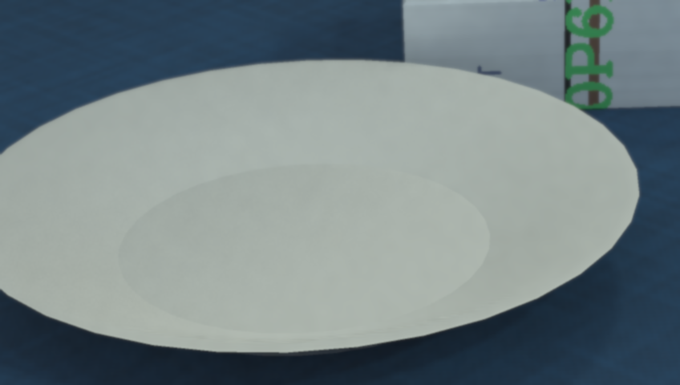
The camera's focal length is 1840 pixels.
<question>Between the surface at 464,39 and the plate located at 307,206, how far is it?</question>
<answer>Roughly 0.080 m.</answer>
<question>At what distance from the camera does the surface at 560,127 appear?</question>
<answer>Roughly 0.472 m.</answer>
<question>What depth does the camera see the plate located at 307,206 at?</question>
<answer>Roughly 0.469 m.</answer>
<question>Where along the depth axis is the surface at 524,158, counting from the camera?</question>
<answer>Roughly 0.469 m.</answer>
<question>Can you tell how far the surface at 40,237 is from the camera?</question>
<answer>Roughly 0.440 m.</answer>
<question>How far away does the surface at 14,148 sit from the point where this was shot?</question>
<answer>Roughly 0.471 m.</answer>
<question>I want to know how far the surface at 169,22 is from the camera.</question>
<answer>Roughly 0.611 m.</answer>
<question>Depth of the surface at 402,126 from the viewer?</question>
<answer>Roughly 0.495 m.</answer>
